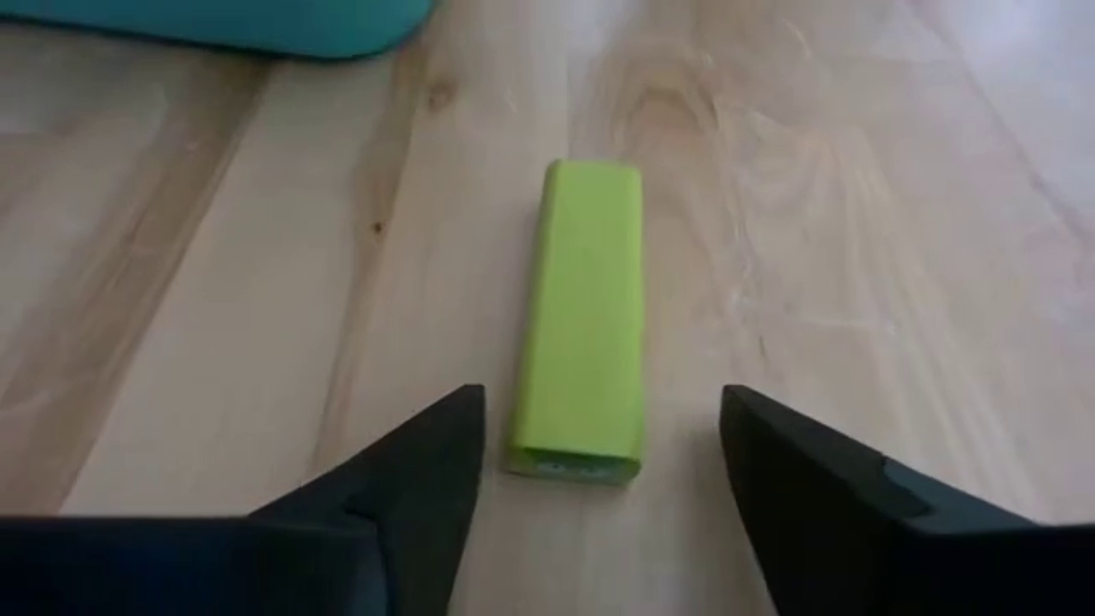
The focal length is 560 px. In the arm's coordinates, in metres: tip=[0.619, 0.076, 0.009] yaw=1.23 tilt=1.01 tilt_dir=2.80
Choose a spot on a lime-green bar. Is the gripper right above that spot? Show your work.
Lime-green bar: pixel (582, 317)
Spot straight below the gripper: (603, 406)
Offset right in the image ≈ -0.004 m
Offset up in the image ≈ 0.017 m
Image right, in the arm's axes = (cos(yaw), sin(yaw)) = (cos(1.23), sin(1.23)) = (0.334, 0.942)
Image up, in the arm's axes = (-sin(yaw), cos(yaw)) = (-0.942, 0.334)
Move = offset right · image right + offset up · image up = -0.004 · (0.334, 0.942) + 0.017 · (-0.942, 0.334) = (-0.017, 0.002) m
Goal = tip + move = (0.619, 0.076) + (-0.017, 0.002) = (0.602, 0.078) m
Distance to move = √((-0.017)² + 0.002²) = 0.017 m
Lined up (within 0.02 m)? 0.017 < 0.02, so yes
